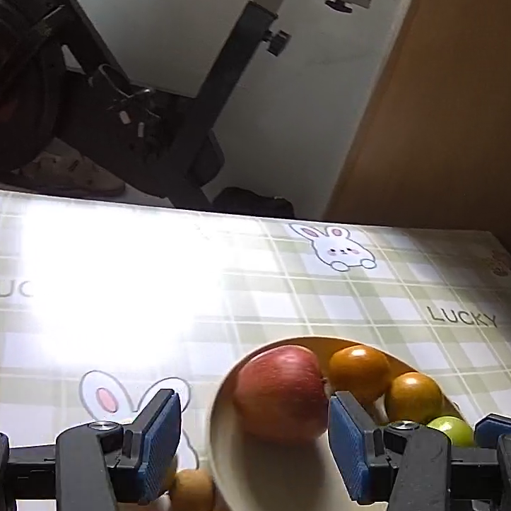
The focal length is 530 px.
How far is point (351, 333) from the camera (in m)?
0.450
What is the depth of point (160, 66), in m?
1.303
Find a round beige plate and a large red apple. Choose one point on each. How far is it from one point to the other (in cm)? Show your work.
Round beige plate: pixel (283, 493), depth ~ 30.5 cm
Large red apple: pixel (280, 398), depth ~ 30.3 cm
Gap across the image ~ 6.2 cm
Depth gap = 30.5 - 30.3 = 0.2 cm
Total distance = sqrt(gap across the image**2 + depth gap**2) = sqrt(6.2**2 + 0.2**2) = 6.2 cm
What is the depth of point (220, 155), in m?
1.149
